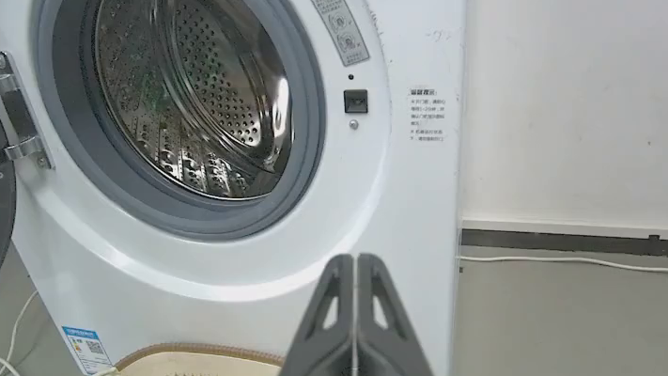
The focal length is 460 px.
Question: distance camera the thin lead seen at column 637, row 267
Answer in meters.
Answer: Roughly 0.923 m

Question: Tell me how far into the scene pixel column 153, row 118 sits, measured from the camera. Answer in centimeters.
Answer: Roughly 67.0 cm

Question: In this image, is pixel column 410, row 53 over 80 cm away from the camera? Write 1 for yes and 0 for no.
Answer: 0

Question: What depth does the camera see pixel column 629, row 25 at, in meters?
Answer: Roughly 0.805 m

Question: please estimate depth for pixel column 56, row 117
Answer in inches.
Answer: Roughly 21.9 in

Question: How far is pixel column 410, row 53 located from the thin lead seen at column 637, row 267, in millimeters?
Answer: Roughly 820 mm

